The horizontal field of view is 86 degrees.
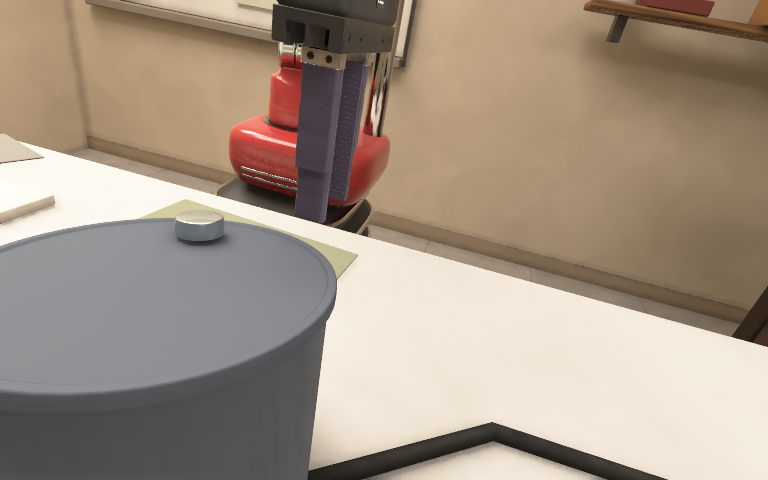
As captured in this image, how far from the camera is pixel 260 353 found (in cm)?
18.1

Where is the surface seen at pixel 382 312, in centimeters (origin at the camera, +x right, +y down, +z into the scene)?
(-0.2, 9.7, 55.7)

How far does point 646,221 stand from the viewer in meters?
2.143

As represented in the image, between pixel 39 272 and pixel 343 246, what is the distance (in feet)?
1.600

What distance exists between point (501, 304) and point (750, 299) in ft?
7.683

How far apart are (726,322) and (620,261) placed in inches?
24.96

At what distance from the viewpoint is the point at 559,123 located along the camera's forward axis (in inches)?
80.99

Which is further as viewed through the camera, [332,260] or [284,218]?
[284,218]

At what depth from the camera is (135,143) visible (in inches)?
107.68

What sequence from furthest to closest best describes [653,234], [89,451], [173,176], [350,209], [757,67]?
[173,176]
[653,234]
[757,67]
[350,209]
[89,451]

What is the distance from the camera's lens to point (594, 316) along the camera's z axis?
0.640m

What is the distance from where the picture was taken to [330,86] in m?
0.281

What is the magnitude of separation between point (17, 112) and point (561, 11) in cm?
292.6

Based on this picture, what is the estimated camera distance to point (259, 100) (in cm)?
239.8

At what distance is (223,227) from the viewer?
0.305 metres

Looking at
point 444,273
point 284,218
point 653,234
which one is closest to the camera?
point 444,273

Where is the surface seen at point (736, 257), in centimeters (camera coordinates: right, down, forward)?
(179.1, 8.9, 210.7)

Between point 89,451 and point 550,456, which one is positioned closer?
point 89,451

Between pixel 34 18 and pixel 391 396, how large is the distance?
3.034m

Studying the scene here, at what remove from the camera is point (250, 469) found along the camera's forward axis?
208mm

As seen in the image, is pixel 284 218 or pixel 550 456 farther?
pixel 284 218

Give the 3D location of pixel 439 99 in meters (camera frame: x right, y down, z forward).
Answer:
(0.288, -0.729, 2.151)

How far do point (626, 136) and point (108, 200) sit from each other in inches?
84.30
